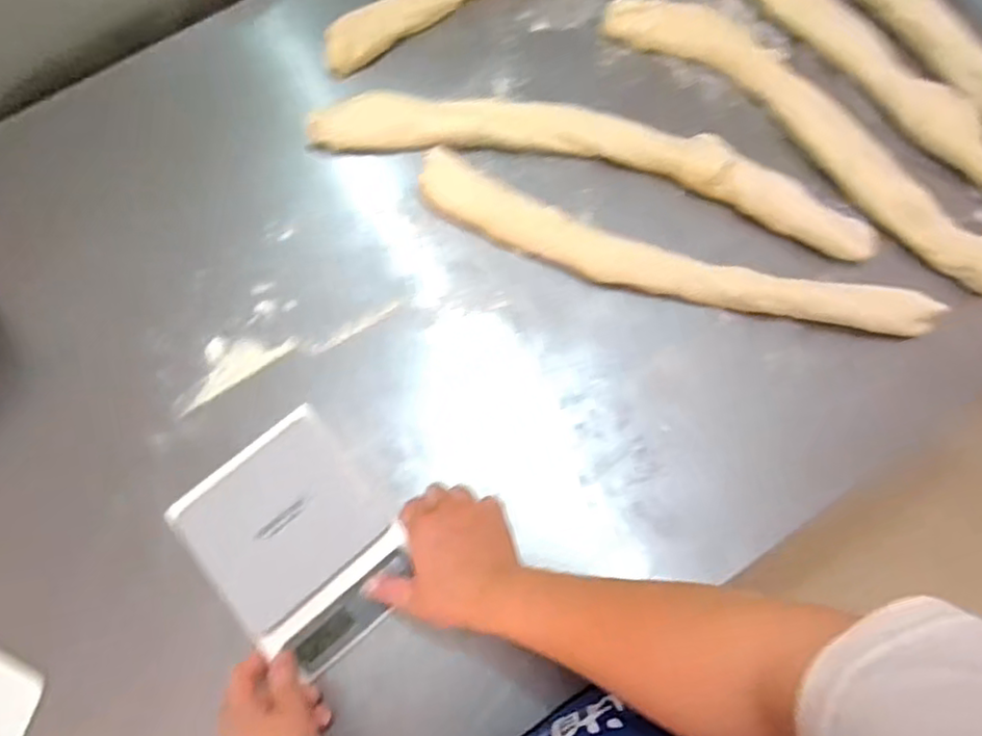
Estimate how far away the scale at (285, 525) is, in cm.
56.9
